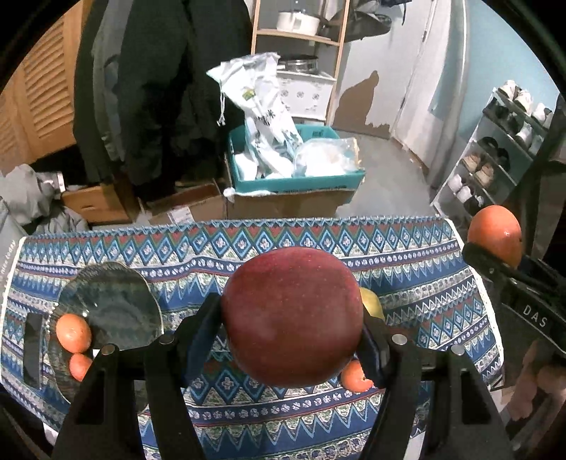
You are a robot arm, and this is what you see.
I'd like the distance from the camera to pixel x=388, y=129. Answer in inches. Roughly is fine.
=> 63 inches.
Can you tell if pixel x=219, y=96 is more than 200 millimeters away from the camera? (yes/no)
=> Yes
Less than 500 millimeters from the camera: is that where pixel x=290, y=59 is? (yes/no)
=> No
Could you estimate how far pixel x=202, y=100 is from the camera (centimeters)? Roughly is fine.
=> That's 44 centimeters.
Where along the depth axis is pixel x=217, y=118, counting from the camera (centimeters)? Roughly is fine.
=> 49 centimeters, roughly.
